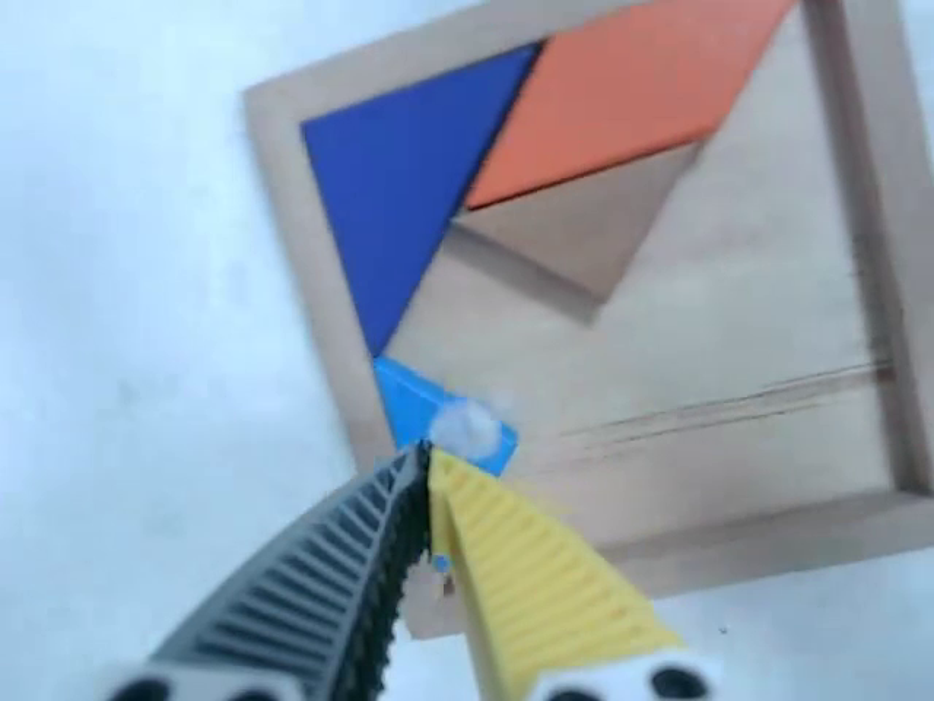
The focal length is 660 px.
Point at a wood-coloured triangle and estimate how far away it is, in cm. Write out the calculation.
Location: (578, 241)
Endpoints: (576, 178), (612, 292)
Apparent size = √((612 − 576)² + (292 − 178)²) = 120 px
Actual size ≈ 2.3 cm
Depth = focal length × actual size ÷ apparent size = 660 × 2.3 ÷ 120 = 12.6 cm
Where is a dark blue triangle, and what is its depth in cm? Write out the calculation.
Location: (393, 189)
Endpoints: (308, 121), (461, 202)
Apparent size = √((461 − 308)² + (202 − 121)²) = 173 px
Actual size ≈ 3.4 cm
Depth = focal length × actual size ÷ apparent size = 660 × 3.4 ÷ 173 = 13.0 cm
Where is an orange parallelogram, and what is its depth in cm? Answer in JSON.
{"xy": [628, 89], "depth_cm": 12.1}
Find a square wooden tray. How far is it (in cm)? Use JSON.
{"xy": [853, 189], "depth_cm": 12.5}
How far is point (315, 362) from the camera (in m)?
0.145
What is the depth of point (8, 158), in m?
0.147
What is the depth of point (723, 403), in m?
0.135
